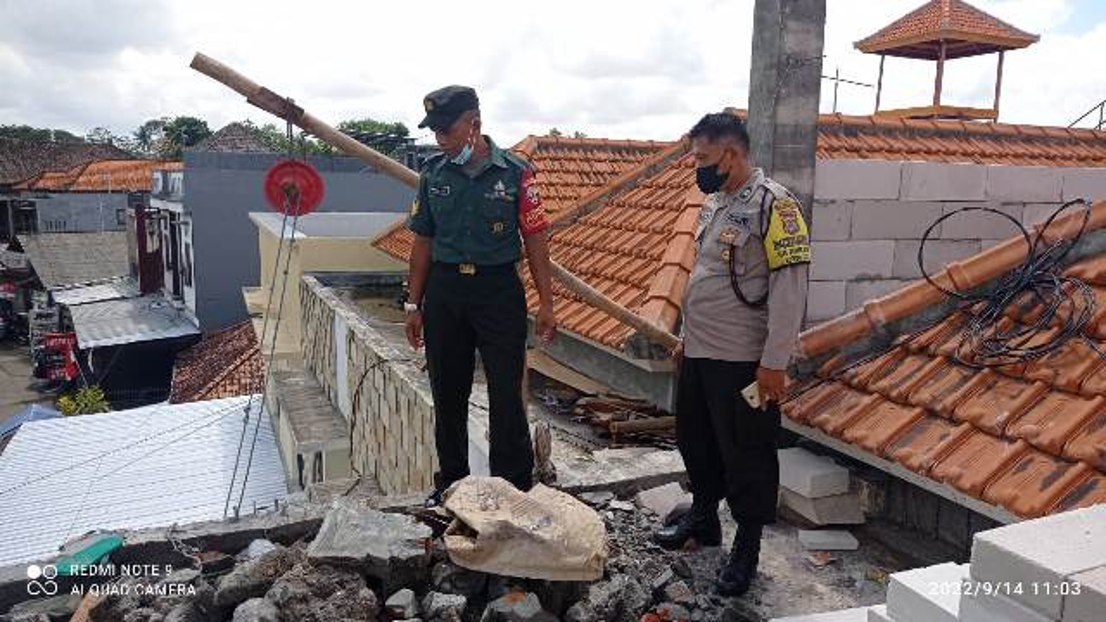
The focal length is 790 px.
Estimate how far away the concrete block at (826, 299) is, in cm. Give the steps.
Edges: (825, 281), (825, 320)
True size ≈ 22.5 cm
Size in the image = 320 − 281 = 39 px
Depth = focal length × true size ÷ size in the image = 790 × 22.5 ÷ 39 = 455.8 cm
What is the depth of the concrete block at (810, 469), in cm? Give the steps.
Edges: (778, 459), (850, 484)
True size ≈ 35.2 cm
Size in the image = √((850 − 778)² + (484 − 459)²) = 76 px
Depth = focal length × true size ÷ size in the image = 790 × 35.2 ÷ 76 = 365.9 cm
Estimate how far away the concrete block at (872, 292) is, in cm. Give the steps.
Edges: (846, 308), (910, 280)
True size ≈ 41.9 cm
Size in the image = √((910 − 846)² + (308 − 280)²) = 70 px
Depth = focal length × true size ÷ size in the image = 790 × 41.9 ÷ 70 = 472.9 cm
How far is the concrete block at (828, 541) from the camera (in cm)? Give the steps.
Edges: (798, 540), (858, 540)
True size ≈ 26.3 cm
Size in the image = 858 − 798 = 60 px
Depth = focal length × true size ÷ size in the image = 790 × 26.3 ÷ 60 = 346.3 cm
